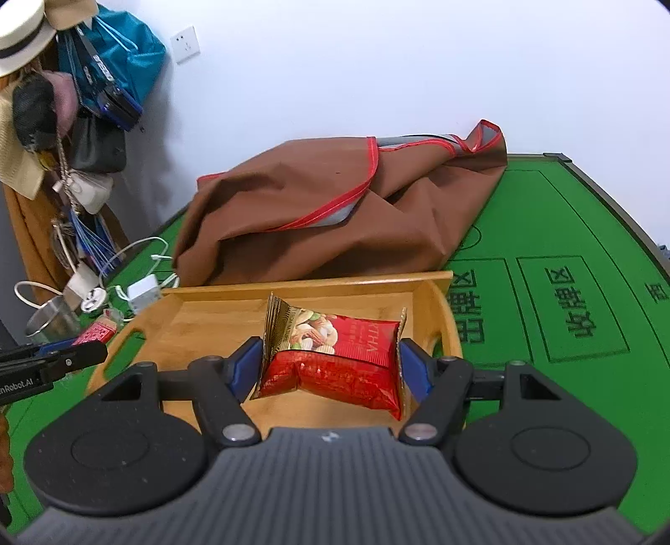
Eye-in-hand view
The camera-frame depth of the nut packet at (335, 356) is 5.1 in.
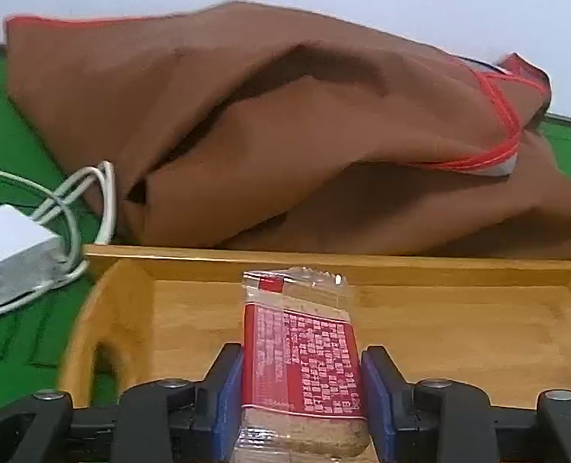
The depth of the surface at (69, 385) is 8.4 in.
